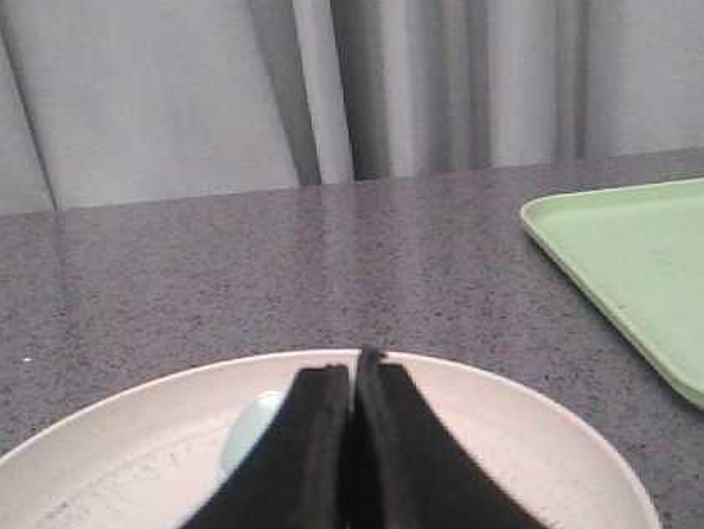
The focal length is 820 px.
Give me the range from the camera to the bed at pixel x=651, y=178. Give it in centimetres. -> There isn't a bed in this view.
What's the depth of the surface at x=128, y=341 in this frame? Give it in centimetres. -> Roughly 41.3 cm
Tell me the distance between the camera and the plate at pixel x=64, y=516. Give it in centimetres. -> Roughly 27.2 cm
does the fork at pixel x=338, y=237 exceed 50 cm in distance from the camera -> This image doesn't seem to have a fork in it.
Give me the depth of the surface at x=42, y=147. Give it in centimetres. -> Roughly 63.5 cm
